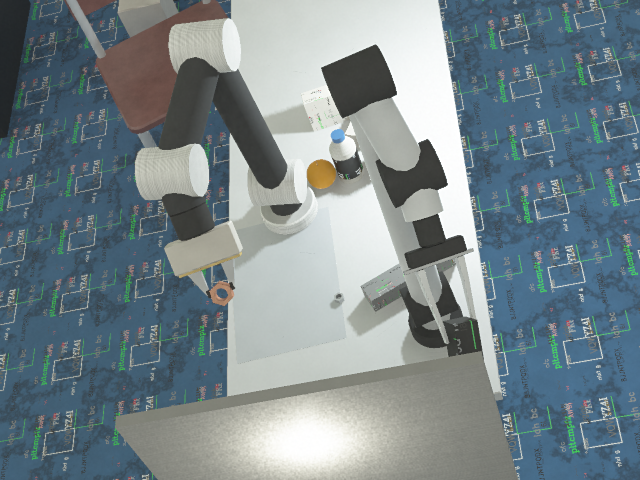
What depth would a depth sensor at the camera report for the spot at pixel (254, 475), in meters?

Around 1.89 meters

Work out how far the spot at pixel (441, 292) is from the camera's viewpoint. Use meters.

Around 2.19 meters

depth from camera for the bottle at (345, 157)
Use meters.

Around 2.52 meters

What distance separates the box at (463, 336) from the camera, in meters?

Around 1.81 meters

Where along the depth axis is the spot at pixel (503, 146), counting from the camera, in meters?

Around 3.67 meters

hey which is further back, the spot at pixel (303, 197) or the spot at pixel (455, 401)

The spot at pixel (303, 197)

